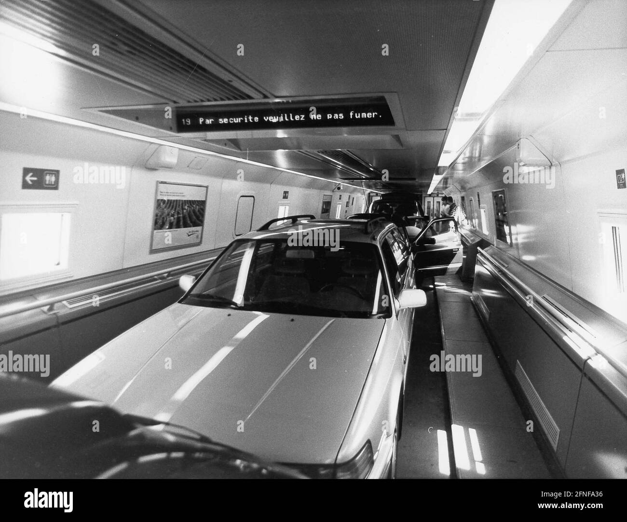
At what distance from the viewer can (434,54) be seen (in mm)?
2311

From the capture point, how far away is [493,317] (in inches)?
249

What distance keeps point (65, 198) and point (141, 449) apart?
10.3 ft

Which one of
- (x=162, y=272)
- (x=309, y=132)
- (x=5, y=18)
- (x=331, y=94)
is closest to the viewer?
(x=5, y=18)

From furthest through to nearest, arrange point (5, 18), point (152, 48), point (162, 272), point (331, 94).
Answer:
point (162, 272)
point (331, 94)
point (152, 48)
point (5, 18)

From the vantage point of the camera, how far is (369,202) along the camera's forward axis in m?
21.7

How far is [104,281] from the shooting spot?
4801 mm

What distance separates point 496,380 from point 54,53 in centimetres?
513

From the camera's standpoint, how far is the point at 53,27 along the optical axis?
202cm

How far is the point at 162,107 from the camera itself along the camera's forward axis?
11.7 ft

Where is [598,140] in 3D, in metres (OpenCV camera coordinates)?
(2.19, -0.93, 3.21)

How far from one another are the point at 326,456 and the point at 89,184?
3.93m

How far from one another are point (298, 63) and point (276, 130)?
131 cm

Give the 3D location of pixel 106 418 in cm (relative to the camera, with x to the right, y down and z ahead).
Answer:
(-110, 84, 223)

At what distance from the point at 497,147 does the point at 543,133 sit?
1.77 m

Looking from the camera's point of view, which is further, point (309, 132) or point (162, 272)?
point (162, 272)

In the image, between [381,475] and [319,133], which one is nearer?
[381,475]

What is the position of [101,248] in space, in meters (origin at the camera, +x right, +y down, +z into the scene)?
(-2.48, -0.15, 4.89)

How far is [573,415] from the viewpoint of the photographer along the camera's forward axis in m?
2.93

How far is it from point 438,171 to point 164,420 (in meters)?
9.48

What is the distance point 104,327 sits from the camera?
4.68m

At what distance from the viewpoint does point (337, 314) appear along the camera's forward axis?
3230mm
